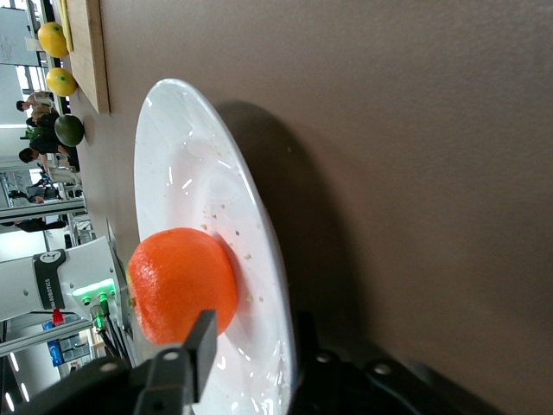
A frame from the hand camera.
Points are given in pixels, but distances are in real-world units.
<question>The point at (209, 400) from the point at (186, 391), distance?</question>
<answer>149 mm.</answer>
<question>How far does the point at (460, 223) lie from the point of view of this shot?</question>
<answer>90 mm.</answer>
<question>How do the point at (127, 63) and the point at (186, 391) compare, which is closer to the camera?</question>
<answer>The point at (186, 391).</answer>
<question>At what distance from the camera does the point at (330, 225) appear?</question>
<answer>134 mm.</answer>
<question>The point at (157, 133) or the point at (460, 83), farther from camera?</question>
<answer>The point at (157, 133).</answer>
